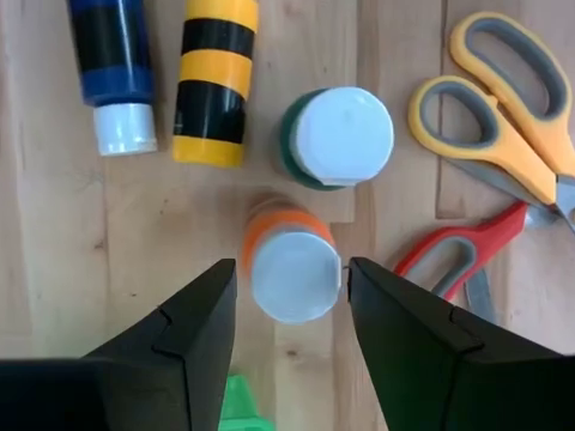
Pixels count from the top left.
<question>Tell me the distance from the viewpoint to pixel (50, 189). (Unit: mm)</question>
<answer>196 millimetres.</answer>
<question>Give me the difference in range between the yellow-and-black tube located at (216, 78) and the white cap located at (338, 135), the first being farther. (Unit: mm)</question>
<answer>59 millimetres.</answer>
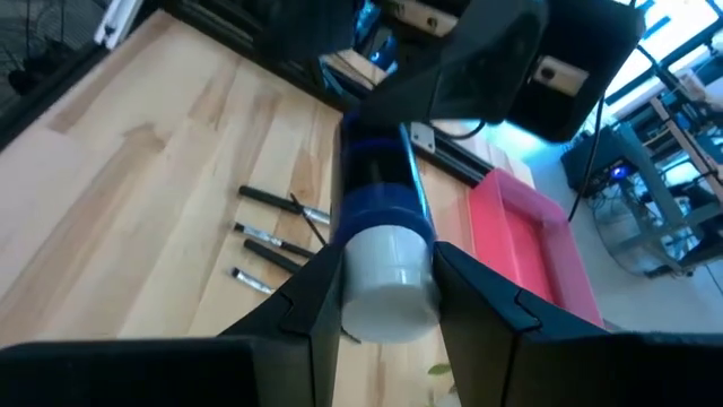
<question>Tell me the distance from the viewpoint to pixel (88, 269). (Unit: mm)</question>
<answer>285 millimetres.</answer>
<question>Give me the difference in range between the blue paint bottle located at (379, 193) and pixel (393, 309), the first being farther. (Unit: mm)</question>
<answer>20 millimetres.</answer>
